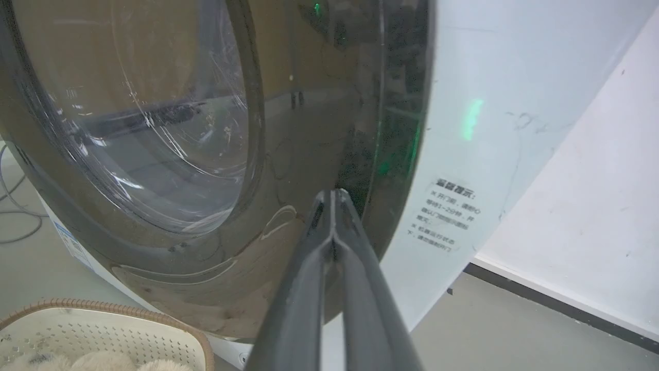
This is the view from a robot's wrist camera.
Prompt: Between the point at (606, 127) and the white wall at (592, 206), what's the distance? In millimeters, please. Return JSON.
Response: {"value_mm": 196}

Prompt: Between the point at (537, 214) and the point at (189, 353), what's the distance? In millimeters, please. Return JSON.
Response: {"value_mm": 793}

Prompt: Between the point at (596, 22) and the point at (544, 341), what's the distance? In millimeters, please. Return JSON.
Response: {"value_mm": 881}

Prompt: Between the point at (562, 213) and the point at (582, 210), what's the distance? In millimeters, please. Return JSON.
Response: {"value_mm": 40}

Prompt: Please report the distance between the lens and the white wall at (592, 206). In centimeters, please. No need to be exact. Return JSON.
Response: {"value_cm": 57}

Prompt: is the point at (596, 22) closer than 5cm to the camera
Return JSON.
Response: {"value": false}

